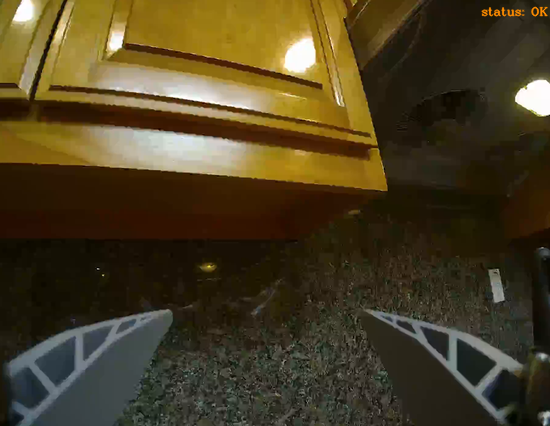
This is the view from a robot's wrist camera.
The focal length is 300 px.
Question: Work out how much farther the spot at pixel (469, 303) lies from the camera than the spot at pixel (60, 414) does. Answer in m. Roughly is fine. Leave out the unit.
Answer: 0.78

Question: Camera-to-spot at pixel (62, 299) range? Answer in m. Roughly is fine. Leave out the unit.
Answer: 0.44

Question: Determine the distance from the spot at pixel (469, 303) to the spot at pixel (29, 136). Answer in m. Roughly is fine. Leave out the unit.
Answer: 1.07

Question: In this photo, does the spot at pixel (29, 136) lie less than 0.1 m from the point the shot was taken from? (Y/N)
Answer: N

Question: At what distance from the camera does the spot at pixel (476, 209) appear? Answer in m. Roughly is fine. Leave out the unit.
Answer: 0.99

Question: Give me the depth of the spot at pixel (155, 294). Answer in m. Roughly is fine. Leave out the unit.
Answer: 0.50

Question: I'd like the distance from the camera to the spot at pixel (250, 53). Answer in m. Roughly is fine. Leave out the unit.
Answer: 0.37

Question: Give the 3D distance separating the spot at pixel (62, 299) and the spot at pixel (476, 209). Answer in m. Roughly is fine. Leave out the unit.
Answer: 1.21

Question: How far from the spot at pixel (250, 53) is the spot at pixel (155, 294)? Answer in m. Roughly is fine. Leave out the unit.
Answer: 0.41

